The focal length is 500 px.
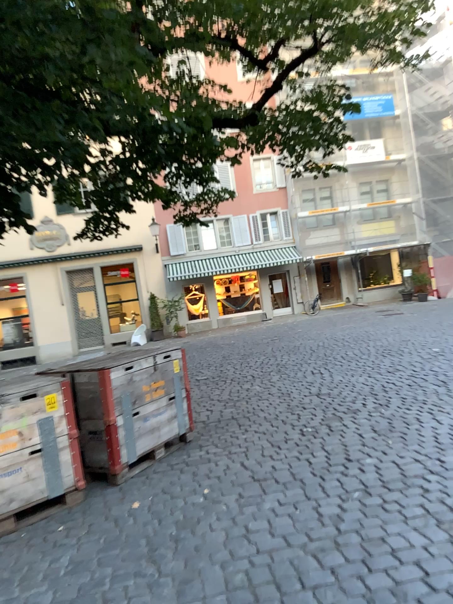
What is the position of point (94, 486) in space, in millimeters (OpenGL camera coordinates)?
(-1063, -1547, -4039)

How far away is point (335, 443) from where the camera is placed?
430 centimetres

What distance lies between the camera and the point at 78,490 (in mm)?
3822

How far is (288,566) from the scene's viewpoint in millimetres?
2525

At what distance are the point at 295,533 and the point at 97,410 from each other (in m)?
1.99

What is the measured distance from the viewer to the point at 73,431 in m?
3.82

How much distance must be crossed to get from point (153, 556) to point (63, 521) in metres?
0.96

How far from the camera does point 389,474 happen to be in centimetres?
355

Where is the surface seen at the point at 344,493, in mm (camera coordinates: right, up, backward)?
(796, -1322, -3328)

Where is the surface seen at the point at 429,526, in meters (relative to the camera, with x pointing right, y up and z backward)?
(1.14, -1.28, -2.77)

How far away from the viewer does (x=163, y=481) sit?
3947 mm

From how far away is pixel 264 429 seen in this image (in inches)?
194

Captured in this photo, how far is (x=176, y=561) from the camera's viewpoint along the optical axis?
272 centimetres

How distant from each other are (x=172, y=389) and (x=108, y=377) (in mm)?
952

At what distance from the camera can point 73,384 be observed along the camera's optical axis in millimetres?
4180

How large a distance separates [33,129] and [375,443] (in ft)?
12.6
